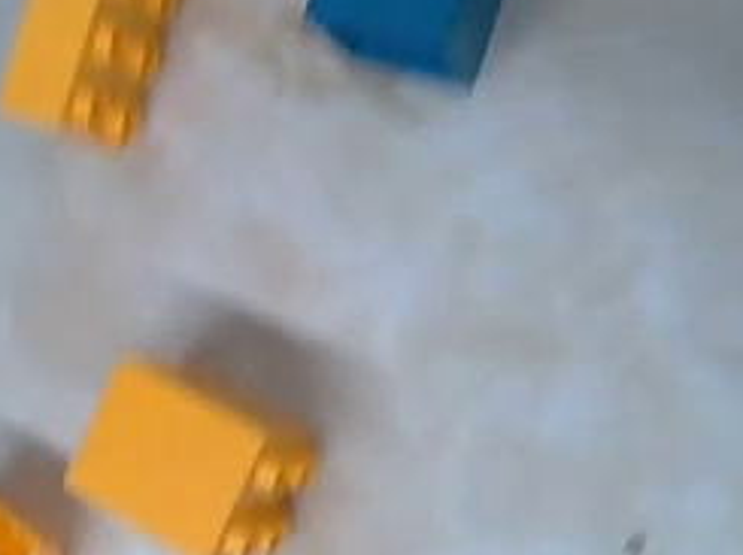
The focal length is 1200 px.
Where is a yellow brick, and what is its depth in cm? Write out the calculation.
Position in the image: (189, 459)
Edges: (90, 425), (292, 515)
Apparent span = √((292 − 90)² + (515 − 425)²) = 221 px
Actual span ≈ 5.0 cm
Depth = focal length × actual span / apparent span = 1200 × 5.0 / 221 = 27.1 cm
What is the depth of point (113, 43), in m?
0.277
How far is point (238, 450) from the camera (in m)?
0.246
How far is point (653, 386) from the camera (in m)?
0.247
